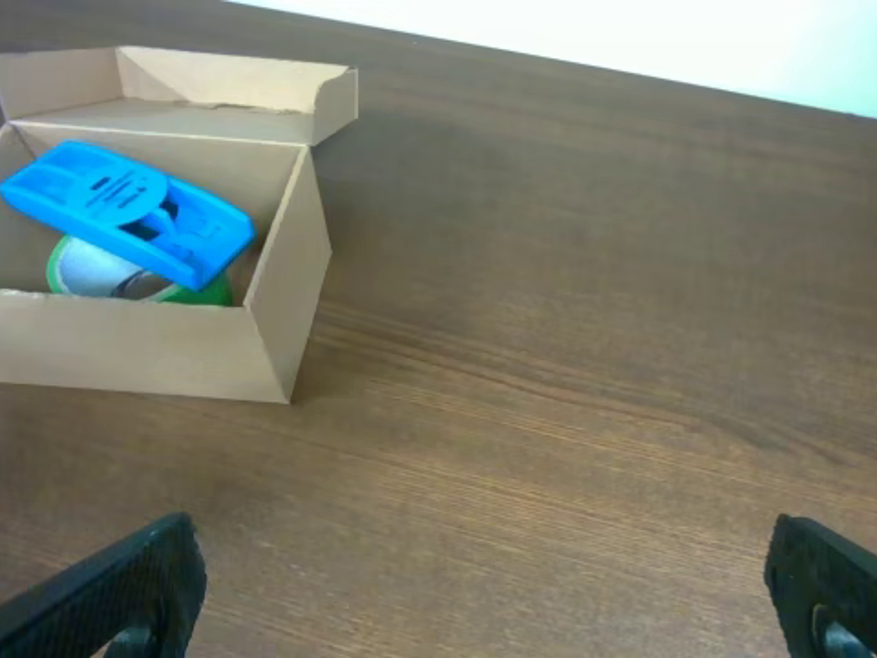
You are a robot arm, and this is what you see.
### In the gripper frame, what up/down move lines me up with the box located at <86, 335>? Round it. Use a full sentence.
For the arm to point straight at the box located at <86, 335>, its up/down shift in the gripper frame is 7 cm down.

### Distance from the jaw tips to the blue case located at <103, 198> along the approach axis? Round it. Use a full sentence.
The fingertips would come level with the blue case located at <103, 198> after a forward move of 26 cm.

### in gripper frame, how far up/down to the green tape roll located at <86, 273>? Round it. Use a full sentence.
For the arm to point straight at the green tape roll located at <86, 273>, its up/down shift in the gripper frame is 5 cm down.

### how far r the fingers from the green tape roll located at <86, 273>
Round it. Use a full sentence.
From the fingertips, the distance to the green tape roll located at <86, 273> comes to 37 cm.

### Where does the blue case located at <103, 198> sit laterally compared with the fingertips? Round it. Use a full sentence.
The side offset from the fingertips to the blue case located at <103, 198> works out to 22 cm to the left.

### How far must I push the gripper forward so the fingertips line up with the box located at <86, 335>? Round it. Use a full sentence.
The box located at <86, 335> lies ahead of the gripper tips, along the gripper axis, by 21 cm.

